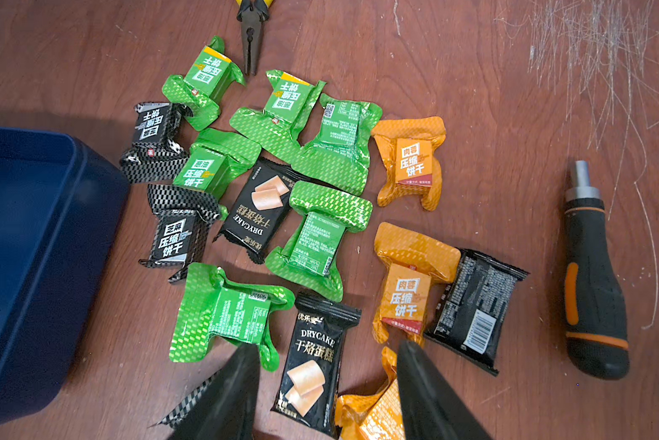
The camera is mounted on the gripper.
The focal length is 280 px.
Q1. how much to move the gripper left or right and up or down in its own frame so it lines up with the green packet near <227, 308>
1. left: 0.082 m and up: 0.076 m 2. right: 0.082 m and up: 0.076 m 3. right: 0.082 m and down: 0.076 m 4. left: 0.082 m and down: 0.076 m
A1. 4.

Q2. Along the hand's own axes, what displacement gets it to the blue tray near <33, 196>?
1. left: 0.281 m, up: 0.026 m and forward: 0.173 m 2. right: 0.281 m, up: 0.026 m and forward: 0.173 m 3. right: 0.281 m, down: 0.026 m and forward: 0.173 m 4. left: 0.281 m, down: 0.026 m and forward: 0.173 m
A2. 4.

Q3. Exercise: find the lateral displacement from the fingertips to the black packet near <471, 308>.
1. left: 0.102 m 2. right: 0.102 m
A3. 2.

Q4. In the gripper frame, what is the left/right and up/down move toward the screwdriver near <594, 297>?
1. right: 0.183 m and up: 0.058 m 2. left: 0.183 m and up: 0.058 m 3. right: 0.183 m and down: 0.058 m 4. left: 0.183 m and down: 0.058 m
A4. 3.

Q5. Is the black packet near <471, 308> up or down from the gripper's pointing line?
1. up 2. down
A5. 2.

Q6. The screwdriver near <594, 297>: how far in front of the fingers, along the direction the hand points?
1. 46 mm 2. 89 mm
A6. 2.

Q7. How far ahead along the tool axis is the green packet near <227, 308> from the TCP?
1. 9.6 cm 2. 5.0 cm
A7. 1.

